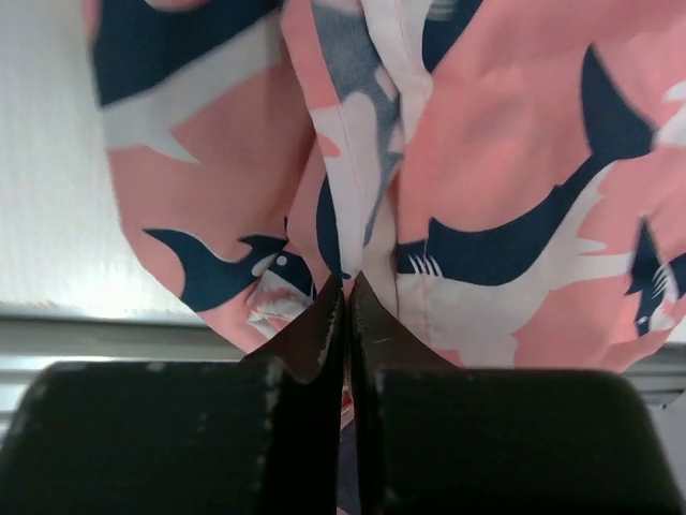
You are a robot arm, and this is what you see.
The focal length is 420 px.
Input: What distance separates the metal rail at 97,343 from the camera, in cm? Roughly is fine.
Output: 19 cm.
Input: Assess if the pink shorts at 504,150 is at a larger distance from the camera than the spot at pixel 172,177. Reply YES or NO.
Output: YES.
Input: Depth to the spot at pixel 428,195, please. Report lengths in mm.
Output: 186 mm.
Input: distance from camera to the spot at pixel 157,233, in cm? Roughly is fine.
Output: 18 cm.
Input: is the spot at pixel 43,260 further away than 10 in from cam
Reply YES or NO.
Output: NO.
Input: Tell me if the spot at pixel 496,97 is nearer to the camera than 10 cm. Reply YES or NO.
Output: NO.
